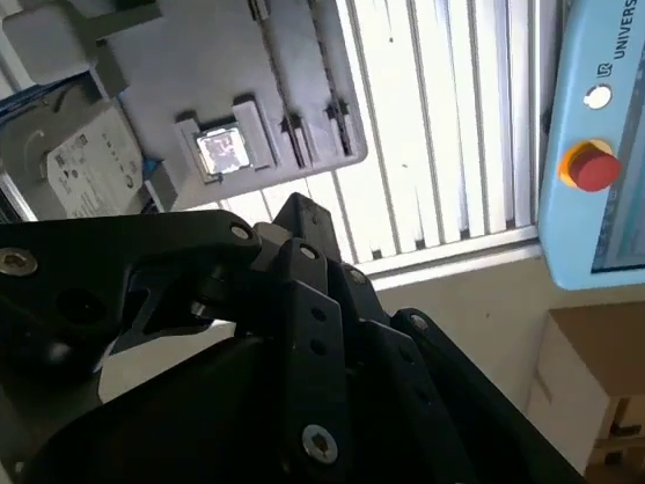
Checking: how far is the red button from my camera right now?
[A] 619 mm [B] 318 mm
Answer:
B
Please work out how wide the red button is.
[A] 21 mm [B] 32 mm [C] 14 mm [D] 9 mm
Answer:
B
